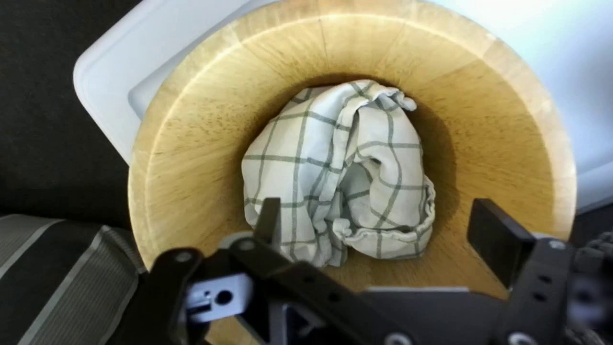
width of the dark grid near x=325, y=158, in mm?
Answer: 161
The dark grid near x=325, y=158 or the wooden bowl near x=508, y=124: which one is farther away from the camera?
Answer: dark grid
